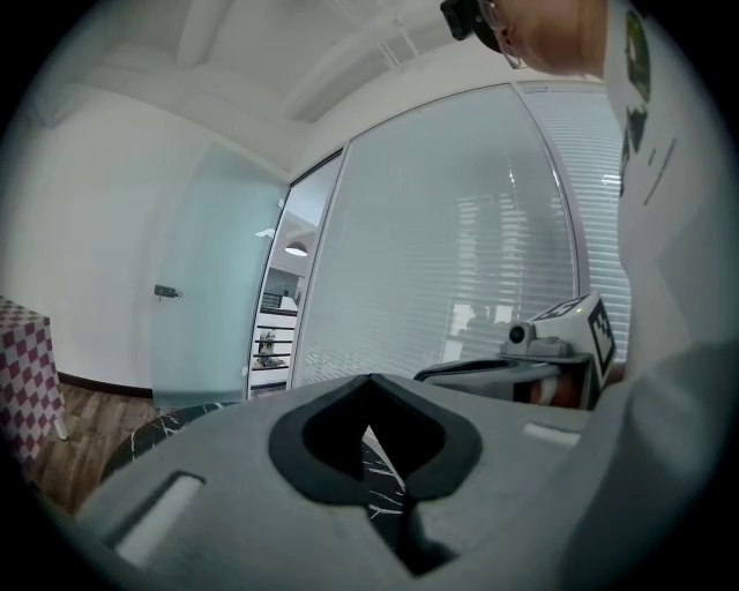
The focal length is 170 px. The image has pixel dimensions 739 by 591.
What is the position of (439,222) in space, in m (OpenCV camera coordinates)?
(0.251, -0.253, 0.580)

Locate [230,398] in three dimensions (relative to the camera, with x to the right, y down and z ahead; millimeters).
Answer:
(-1455, 1119, 1358)

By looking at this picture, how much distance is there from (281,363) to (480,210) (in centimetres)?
260.2

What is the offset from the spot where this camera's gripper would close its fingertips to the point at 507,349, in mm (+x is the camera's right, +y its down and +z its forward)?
(131, 5, 35)

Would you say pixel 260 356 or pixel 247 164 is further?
pixel 260 356

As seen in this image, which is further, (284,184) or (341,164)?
(284,184)

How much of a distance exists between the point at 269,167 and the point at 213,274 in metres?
1.236

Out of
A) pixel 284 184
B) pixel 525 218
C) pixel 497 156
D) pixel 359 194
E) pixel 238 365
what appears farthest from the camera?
pixel 284 184

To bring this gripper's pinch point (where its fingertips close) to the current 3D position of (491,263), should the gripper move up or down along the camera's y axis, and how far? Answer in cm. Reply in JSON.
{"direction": "up", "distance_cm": 13.9}

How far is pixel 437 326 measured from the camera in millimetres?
531

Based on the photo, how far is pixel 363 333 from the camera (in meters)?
0.697

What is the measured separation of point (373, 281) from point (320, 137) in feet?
6.043

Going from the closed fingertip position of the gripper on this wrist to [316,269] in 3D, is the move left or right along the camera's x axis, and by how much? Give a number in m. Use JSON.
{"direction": "left", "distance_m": 0.308}

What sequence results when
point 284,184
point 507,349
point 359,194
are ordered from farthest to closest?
point 284,184 > point 359,194 > point 507,349

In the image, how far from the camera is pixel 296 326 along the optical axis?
38.06 inches

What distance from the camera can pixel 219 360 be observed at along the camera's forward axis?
4.248 ft

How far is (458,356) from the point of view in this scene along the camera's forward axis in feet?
1.557

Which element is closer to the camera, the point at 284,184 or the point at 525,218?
the point at 525,218

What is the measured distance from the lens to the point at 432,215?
59.9cm

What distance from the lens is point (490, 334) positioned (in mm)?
434

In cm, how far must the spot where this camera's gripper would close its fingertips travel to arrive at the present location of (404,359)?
51.2

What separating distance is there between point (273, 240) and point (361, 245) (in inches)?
53.76

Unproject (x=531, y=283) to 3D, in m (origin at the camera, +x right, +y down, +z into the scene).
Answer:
(0.452, -0.024, 0.383)

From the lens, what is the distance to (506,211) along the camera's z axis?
1.452 ft

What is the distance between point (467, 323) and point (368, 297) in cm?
38.3

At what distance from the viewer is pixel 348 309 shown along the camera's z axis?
76.5 cm

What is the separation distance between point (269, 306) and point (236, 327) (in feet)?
2.052
